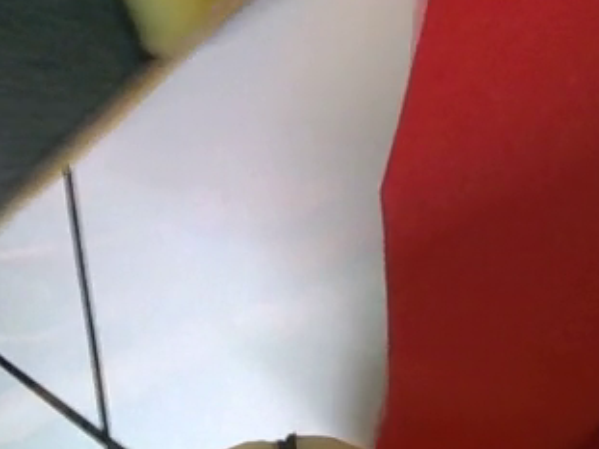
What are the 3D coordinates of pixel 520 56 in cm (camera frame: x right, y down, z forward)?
(2.0, -1.5, 6.8)

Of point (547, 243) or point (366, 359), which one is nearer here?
point (547, 243)

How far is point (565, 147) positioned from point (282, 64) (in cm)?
3.9

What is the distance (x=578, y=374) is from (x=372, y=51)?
0.127 feet

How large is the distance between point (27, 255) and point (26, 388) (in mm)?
44

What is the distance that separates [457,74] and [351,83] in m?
0.016

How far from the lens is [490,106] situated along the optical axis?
0.071 meters

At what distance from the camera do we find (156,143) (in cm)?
12.1

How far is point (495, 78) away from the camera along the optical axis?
70 millimetres

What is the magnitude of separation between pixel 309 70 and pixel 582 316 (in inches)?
1.64

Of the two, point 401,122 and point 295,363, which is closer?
point 401,122

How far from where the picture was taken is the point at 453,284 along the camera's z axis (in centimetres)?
8.0

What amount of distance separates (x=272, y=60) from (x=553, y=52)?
0.039 meters

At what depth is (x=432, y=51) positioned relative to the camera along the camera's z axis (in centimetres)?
7.5

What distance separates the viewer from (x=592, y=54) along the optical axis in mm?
63

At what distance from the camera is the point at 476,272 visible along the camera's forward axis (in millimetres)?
77

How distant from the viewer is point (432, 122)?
0.077 metres

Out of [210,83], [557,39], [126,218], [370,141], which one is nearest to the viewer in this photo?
[557,39]

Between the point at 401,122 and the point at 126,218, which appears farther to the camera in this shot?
the point at 126,218

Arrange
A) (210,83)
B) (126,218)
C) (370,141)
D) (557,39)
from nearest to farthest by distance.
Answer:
(557,39), (370,141), (210,83), (126,218)

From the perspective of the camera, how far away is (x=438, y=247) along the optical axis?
3.15 inches

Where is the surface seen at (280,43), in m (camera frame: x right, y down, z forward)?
(-0.002, -0.022, 0.093)

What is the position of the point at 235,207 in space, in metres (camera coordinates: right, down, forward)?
(-0.009, -0.003, 0.108)
